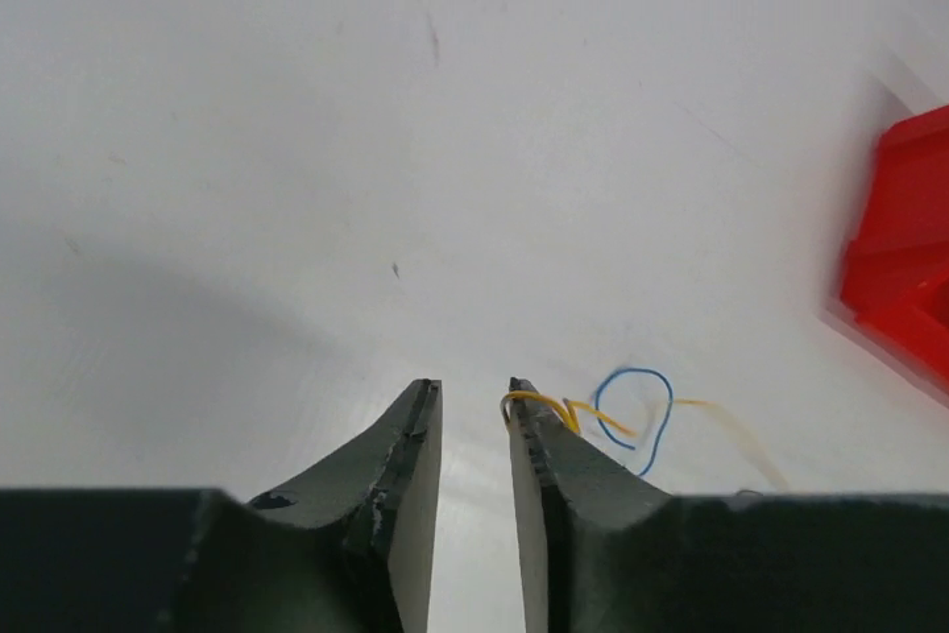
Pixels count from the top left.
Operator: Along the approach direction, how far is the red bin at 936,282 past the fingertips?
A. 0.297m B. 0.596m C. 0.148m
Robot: C
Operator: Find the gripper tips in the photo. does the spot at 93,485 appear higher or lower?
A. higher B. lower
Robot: B
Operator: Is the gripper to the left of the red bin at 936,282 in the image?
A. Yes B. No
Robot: A
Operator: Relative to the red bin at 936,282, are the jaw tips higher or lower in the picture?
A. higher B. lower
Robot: B
